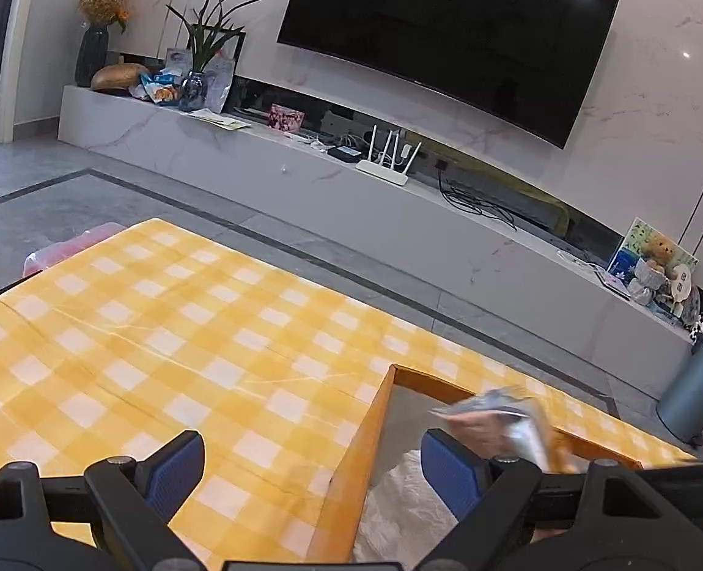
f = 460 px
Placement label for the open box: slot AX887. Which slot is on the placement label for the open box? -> The label gives slot AX887.
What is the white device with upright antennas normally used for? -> Providing wireless internet
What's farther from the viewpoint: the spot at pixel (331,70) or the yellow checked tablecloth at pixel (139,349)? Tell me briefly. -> The spot at pixel (331,70), it's more distant.
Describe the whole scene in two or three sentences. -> A table with a yellow and white checked cloth stands in a room with a grey tiled floor, and an open box sits on it near two dark gripper jaws. Behind it, a long pale cabinet runs along the wall under a large dark screen. Plants, a white device with antennas, cables and assorted small items sit on the cabinet.
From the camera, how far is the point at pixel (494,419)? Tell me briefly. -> It's 0.20 m away.
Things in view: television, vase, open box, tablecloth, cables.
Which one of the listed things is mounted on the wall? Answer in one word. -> Television
